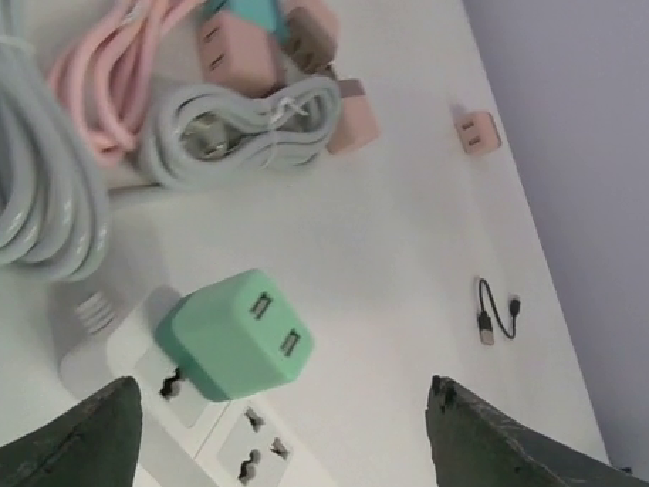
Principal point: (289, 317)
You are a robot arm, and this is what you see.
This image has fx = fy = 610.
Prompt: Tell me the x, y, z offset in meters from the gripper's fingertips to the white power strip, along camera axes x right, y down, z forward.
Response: (-0.024, 0.038, 0.094)

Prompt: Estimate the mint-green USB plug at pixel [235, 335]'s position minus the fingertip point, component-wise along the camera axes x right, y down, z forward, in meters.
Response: (-0.017, -0.011, 0.061)

